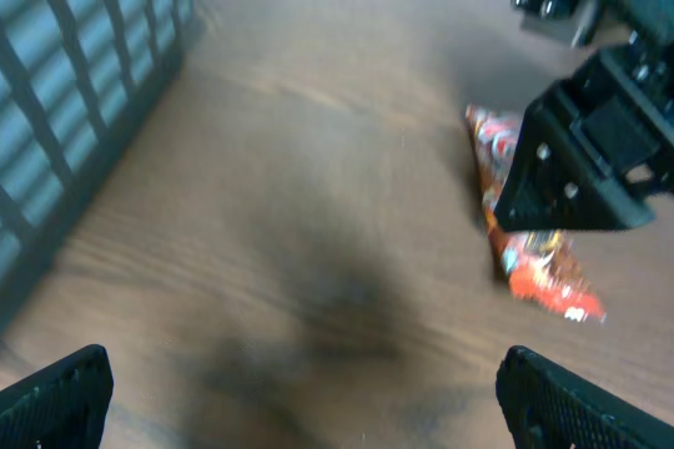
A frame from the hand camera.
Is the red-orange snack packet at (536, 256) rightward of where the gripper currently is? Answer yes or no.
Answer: yes
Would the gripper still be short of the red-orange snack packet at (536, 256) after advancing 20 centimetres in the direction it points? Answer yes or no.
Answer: no
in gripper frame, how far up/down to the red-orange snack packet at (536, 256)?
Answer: 4.7 centimetres down
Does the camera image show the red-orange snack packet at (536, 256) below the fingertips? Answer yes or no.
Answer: no
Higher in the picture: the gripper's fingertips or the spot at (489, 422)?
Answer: the gripper's fingertips
